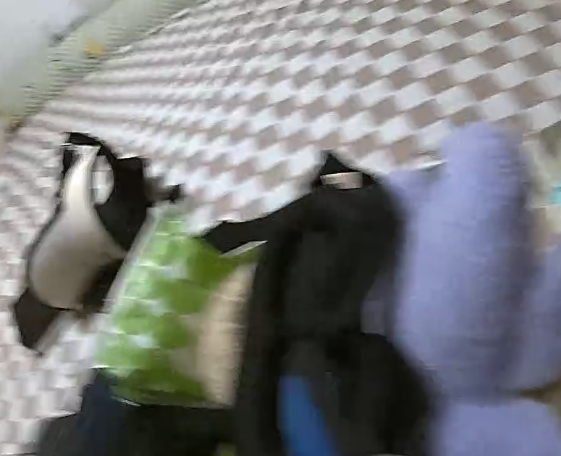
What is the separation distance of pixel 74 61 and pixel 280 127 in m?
0.84

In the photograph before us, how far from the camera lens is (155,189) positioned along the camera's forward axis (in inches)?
25.17

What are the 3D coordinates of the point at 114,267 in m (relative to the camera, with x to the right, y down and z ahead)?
(-0.212, 0.050, 0.542)

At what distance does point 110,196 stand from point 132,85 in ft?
1.62

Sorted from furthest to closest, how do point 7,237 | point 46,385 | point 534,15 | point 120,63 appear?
point 120,63
point 7,237
point 46,385
point 534,15

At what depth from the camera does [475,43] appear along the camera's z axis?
47.1cm

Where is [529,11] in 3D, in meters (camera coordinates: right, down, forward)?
(0.322, -0.271, 0.450)

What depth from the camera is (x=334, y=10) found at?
0.66m

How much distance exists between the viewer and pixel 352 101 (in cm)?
52.8

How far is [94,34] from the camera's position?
1.07 m

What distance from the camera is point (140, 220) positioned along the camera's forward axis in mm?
569

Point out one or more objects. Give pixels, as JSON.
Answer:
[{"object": "black garment", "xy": [322, 261]}]

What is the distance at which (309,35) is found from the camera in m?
0.65

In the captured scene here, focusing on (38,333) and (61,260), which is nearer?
(61,260)

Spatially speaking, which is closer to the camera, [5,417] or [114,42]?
[5,417]

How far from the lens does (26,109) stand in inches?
45.41

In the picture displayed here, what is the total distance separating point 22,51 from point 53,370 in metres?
1.08

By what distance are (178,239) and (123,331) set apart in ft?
0.23
